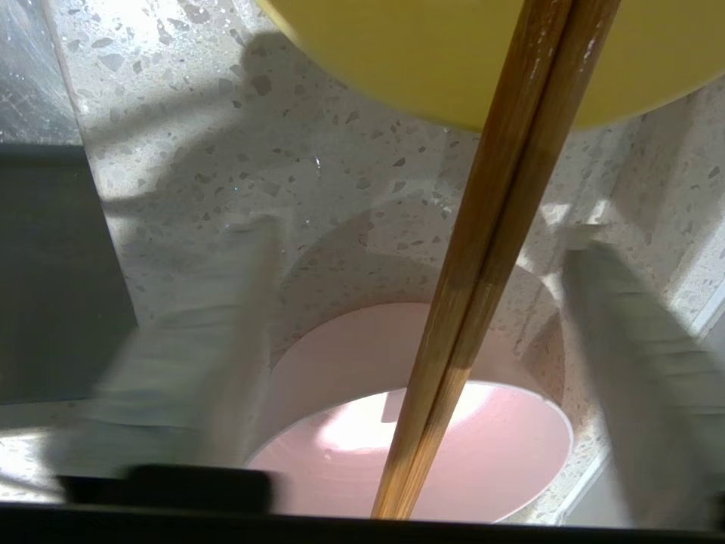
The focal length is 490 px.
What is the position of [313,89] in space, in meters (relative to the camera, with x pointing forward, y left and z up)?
(0.129, 0.013, 0.048)

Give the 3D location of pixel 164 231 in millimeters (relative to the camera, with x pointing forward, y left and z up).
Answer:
(150, 60, 12)

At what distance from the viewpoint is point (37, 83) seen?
315mm

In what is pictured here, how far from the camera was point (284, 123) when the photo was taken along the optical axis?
133mm

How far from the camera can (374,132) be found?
13.9 centimetres

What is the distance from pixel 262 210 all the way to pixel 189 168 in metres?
0.024

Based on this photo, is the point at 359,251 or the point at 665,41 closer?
the point at 665,41

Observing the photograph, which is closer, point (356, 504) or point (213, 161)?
point (213, 161)

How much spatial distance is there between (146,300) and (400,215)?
0.090 m

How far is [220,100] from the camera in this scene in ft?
0.417

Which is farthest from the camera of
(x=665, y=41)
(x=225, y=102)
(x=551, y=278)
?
(x=551, y=278)

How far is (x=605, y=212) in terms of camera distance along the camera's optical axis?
0.163 m

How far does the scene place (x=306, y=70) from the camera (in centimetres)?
12.5

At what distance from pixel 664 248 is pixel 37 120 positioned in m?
0.371

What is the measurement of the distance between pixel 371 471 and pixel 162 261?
0.447 feet

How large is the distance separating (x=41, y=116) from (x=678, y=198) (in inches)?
14.52

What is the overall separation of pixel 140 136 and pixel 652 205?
14.8 cm

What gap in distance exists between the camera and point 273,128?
134mm

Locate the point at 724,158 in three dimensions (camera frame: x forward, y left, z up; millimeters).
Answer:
(121, -94, 29)

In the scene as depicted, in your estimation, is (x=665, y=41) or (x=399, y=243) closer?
(x=665, y=41)

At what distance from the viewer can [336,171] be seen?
0.145m

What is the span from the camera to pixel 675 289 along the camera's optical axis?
0.140 m

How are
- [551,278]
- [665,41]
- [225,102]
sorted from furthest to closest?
1. [551,278]
2. [225,102]
3. [665,41]
